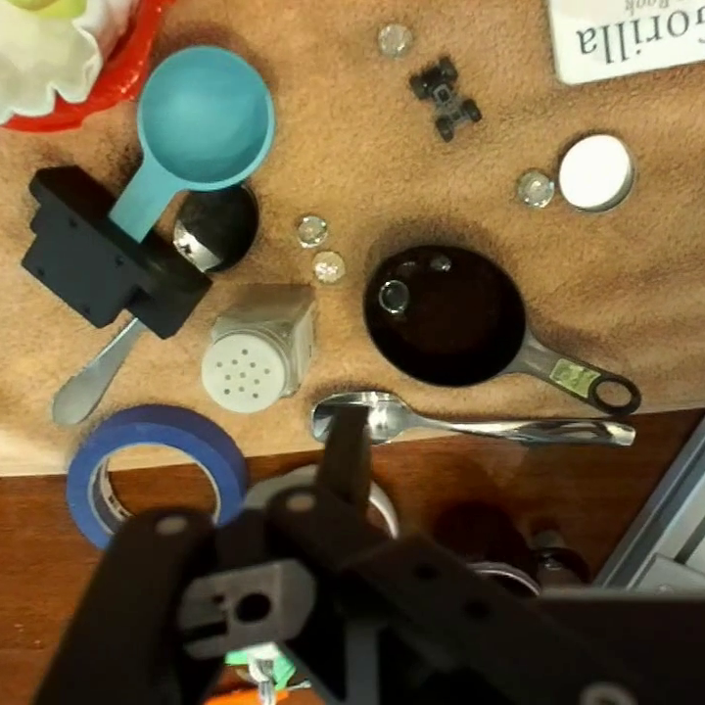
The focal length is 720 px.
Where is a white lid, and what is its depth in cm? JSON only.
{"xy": [244, 372], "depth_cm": 34.3}
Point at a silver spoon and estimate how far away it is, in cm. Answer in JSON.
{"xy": [517, 430], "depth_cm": 46.7}
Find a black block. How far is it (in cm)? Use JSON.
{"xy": [105, 258], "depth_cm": 37.5}
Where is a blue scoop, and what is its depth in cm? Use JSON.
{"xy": [208, 118], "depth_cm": 39.8}
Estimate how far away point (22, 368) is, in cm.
44.9
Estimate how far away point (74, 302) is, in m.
0.386
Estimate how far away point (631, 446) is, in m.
0.481
